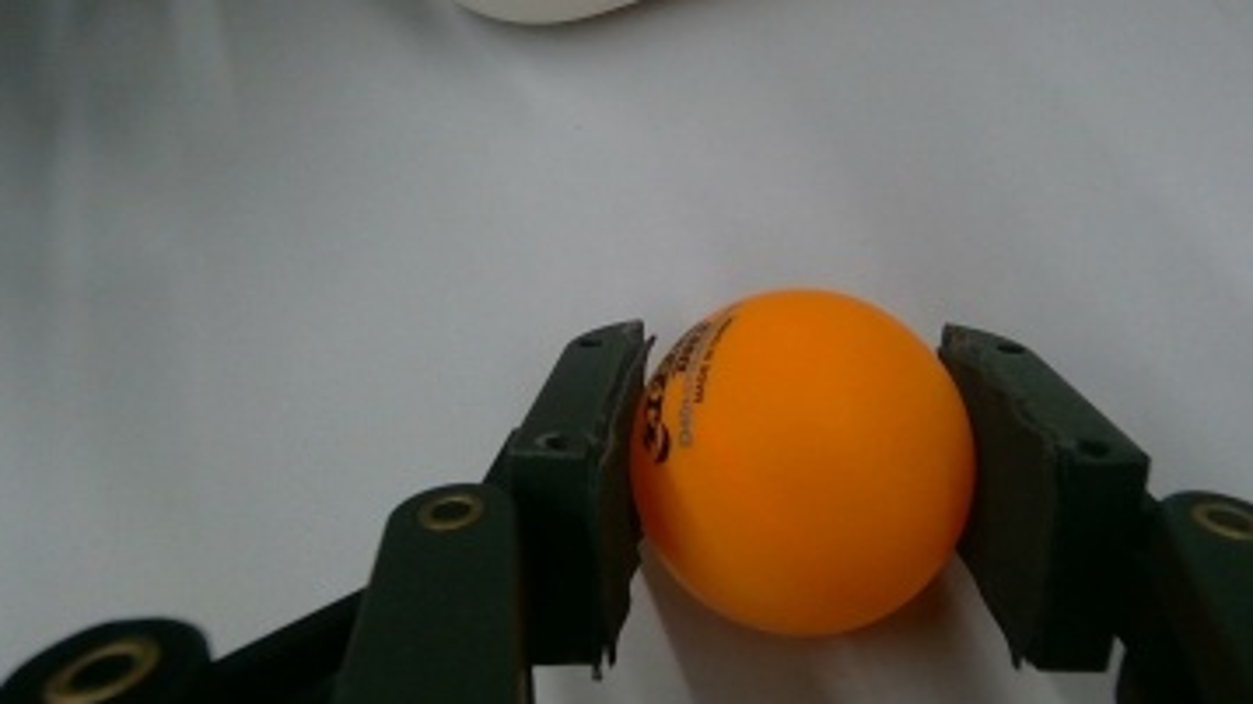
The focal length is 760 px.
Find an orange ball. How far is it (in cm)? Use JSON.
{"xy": [803, 450], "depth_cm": 6.4}
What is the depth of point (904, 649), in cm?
10.0
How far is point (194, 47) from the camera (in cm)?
16.8
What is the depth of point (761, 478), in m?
0.064
